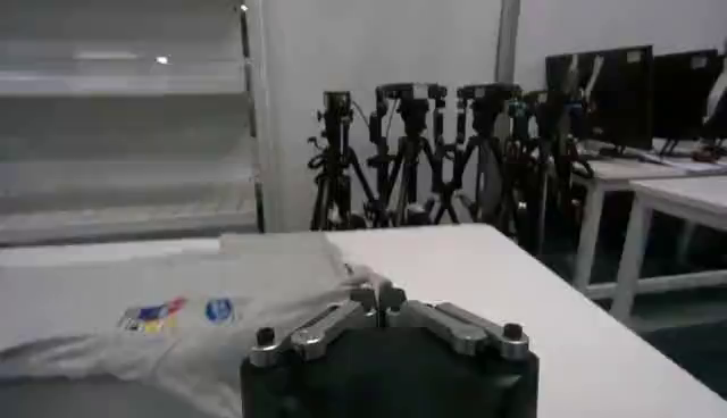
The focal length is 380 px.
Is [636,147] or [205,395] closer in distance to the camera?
[205,395]

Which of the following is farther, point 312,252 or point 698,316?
point 698,316

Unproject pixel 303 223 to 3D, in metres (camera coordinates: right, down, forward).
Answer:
(-0.288, 0.031, 1.691)

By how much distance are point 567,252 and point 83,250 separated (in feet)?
5.37

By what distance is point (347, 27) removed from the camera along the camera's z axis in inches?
60.83

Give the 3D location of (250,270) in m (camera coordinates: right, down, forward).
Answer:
(-0.184, 0.085, 0.587)

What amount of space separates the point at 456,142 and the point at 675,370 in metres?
1.20

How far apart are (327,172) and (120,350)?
0.85m

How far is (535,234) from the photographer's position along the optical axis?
4.464 ft

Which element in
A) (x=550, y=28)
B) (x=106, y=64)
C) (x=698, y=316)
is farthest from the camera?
(x=550, y=28)

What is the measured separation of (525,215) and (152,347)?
3.743 feet

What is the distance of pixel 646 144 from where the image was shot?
1.30m

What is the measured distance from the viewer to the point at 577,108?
1230mm

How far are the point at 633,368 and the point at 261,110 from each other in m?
1.38

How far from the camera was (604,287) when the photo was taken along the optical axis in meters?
1.54

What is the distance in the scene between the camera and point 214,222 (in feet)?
3.48

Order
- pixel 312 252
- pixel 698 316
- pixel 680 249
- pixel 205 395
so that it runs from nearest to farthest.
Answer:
1. pixel 205 395
2. pixel 312 252
3. pixel 698 316
4. pixel 680 249

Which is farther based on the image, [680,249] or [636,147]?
[680,249]

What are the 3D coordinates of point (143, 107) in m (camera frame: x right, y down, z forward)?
(-0.771, -0.374, 1.281)

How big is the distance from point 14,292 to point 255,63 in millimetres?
1100

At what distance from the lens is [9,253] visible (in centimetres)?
66.6

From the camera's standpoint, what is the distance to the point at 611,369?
0.37 m

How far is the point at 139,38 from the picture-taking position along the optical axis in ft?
4.10
